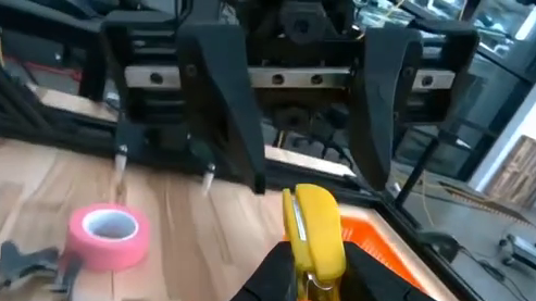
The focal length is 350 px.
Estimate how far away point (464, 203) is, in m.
4.295
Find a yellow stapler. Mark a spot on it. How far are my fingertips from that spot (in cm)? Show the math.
Where the fingertips would meet: at (322, 255), depth ~ 10.9 cm
Yellow stapler: at (314, 245), depth ~ 9.3 cm
Forward = object depth - fingertip depth = 9.3 - 10.9 = -1.6 cm
Right of the fingertips ~ -0.4 cm
Down from the fingertips ~ -0.5 cm
Total distance = sqrt(forward**2 + right**2 + down**2) = sqrt((-1.6)**2 + (-0.4)**2 + (-0.5)**2) = 1.7 cm
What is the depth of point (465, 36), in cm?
17.7
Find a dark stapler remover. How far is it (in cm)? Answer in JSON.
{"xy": [36, 266], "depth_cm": 23.6}
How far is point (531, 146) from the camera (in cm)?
425.8
